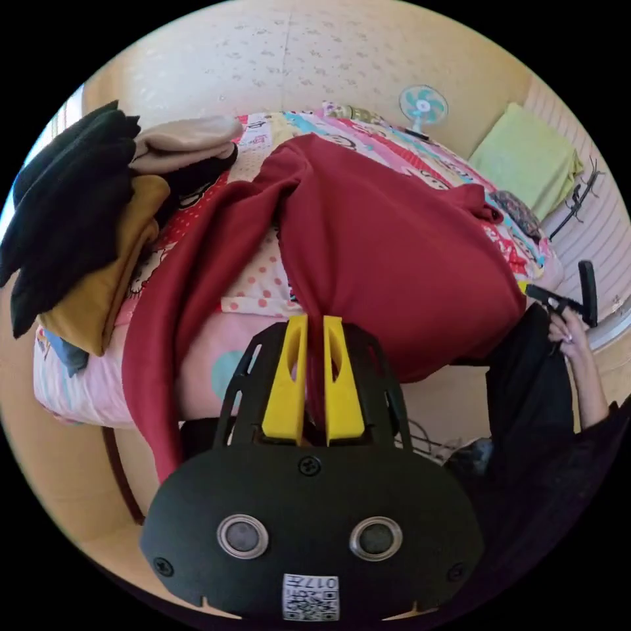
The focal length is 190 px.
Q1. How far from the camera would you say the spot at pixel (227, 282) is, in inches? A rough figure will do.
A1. 7 in.

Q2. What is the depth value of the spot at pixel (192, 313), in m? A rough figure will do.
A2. 0.16 m.

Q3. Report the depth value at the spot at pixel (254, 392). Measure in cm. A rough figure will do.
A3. 7 cm.

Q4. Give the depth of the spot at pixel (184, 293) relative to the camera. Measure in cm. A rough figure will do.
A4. 17 cm.

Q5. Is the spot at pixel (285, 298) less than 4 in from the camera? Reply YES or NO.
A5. NO.

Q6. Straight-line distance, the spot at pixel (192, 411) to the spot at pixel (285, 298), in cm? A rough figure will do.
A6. 17 cm.

